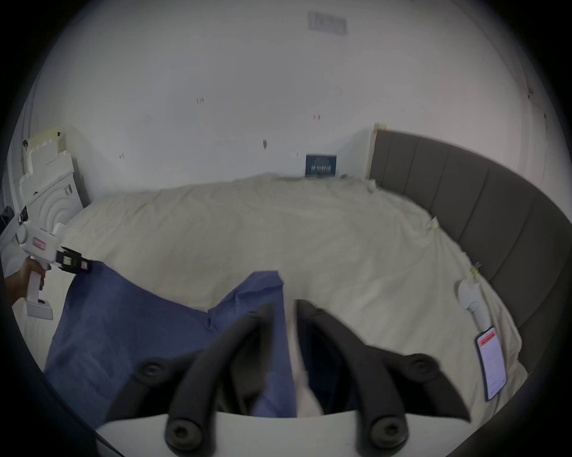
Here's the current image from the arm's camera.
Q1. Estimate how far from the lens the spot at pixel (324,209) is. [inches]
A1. 20.6 inches.

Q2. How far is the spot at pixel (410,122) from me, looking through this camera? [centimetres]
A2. 75.4 centimetres.

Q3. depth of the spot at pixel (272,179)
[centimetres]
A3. 81.8 centimetres.

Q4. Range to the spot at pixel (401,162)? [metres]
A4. 0.568 metres.

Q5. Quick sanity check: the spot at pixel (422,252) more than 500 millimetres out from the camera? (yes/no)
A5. No.

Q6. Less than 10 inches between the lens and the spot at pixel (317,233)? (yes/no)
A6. No.

